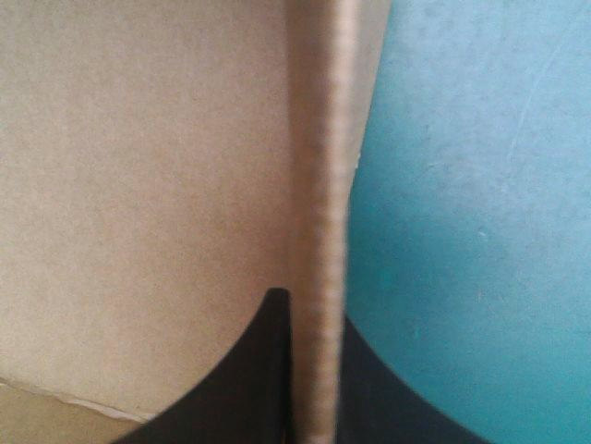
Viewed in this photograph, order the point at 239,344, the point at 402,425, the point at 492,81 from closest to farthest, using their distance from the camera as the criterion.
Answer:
1. the point at 402,425
2. the point at 239,344
3. the point at 492,81

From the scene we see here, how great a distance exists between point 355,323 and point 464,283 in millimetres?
39

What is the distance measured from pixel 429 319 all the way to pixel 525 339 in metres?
0.031

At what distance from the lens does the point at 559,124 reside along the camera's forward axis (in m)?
0.141

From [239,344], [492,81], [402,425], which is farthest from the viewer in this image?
[492,81]

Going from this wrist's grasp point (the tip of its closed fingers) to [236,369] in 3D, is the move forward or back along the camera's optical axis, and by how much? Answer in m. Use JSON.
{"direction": "back", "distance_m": 0.043}

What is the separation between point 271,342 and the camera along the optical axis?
8.9 cm

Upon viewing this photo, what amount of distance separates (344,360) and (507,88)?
103mm

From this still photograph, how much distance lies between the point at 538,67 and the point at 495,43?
15 mm

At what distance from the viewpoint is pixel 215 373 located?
7.9 cm

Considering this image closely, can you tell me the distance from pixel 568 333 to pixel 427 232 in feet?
0.182

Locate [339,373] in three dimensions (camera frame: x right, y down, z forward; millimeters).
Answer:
(8, 30, 79)

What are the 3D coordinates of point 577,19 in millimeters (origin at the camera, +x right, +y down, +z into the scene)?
(84, -53, 136)

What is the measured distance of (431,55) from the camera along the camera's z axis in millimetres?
143

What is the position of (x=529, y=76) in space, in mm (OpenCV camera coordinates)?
(71, -38, 140)

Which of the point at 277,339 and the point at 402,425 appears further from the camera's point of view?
the point at 277,339

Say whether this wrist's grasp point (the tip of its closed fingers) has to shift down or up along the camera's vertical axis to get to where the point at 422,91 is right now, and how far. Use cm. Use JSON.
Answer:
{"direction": "up", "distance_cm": 6.7}

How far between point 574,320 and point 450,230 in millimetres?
49

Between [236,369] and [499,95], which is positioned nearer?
[236,369]

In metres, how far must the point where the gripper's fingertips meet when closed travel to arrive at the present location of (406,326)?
0.054

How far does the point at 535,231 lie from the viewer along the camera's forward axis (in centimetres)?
14.7

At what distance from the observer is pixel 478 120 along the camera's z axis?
144 mm

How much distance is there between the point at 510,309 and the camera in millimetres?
152

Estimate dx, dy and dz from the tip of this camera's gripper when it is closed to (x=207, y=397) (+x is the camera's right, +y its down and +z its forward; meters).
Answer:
(-0.015, -0.002, -0.052)

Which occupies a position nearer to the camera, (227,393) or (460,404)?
(227,393)

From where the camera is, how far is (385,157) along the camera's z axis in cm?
15.2

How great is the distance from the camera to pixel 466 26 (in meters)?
0.141
